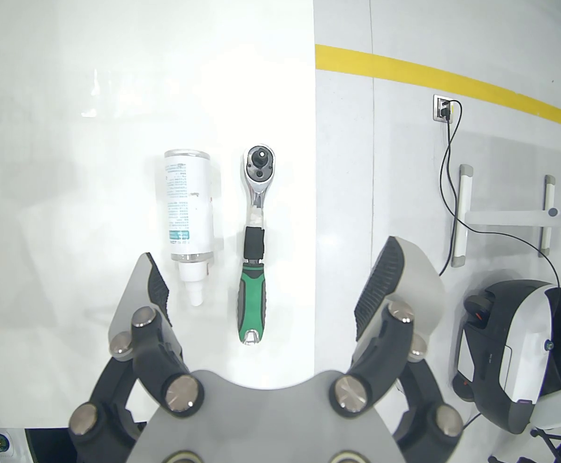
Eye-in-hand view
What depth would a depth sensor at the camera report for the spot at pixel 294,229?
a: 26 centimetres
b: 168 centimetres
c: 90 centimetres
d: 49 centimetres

a: 26 centimetres

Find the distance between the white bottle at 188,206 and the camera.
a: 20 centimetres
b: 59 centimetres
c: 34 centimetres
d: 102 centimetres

a: 20 centimetres

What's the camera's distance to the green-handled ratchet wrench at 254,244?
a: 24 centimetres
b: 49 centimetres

a: 24 centimetres

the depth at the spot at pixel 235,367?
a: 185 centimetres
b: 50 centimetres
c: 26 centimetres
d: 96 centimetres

c: 26 centimetres

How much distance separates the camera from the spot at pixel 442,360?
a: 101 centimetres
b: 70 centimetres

a: 101 centimetres

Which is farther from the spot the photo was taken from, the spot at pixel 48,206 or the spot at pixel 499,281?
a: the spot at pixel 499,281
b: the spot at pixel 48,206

a: the spot at pixel 499,281

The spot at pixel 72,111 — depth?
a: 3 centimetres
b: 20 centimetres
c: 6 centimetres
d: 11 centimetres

b: 20 centimetres

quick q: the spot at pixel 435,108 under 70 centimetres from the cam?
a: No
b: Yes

a: No

